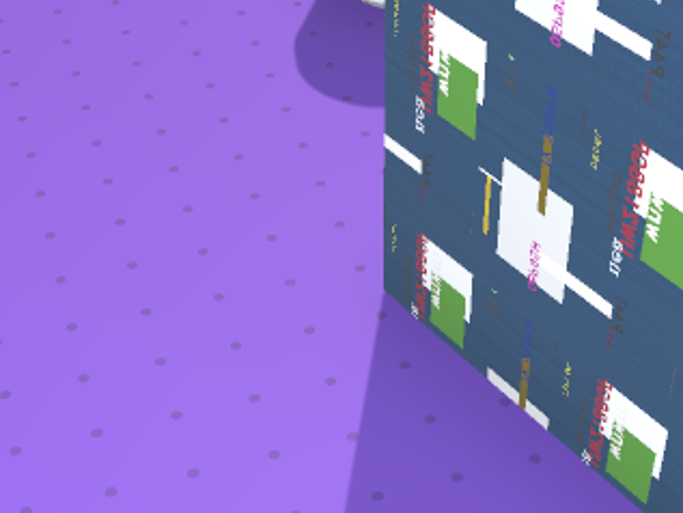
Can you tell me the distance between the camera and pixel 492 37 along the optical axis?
0.39 meters

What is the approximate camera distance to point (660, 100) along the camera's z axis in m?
0.35

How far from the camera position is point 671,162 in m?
0.35

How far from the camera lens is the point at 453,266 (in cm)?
45.7

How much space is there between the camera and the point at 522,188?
0.41m

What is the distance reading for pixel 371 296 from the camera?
50.0 centimetres

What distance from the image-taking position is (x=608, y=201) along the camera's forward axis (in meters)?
0.38

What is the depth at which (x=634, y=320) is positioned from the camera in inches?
15.39
